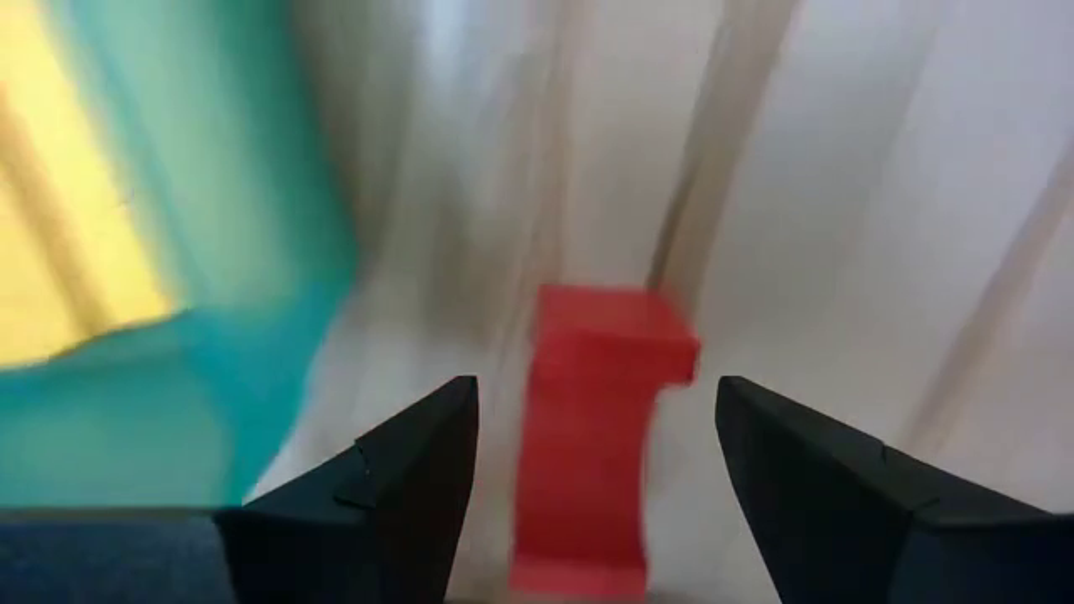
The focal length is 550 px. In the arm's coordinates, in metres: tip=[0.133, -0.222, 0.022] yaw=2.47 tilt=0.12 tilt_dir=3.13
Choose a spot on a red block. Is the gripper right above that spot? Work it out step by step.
Red block: pixel (591, 440)
Going straight down, the gripper lands at: (592, 402)
Gap right in the image: about 0.000 m
Gap up in the image: about -0.006 m
Image right, in the arm's axes = (cos(yaw), sin(yaw)) = (cos(2.47), sin(2.47)) = (-0.783, 0.622)
Image up, in the arm's axes = (-sin(yaw), cos(yaw)) = (-0.622, -0.783)
Move = gap right * image right + gap up * image up = 0.000 * (-0.783, 0.622) + (-0.006) * (-0.622, -0.783) = (0.004, 0.005) m
New position = tip + move = (0.133, -0.222) + (0.004, 0.005) = (0.137, -0.217) m
Length of the move = sqrt(0.004^2 + 0.005^2) = 0.006 m
Lined up (within 0.02 m)? 0.006 < 0.02, so yes
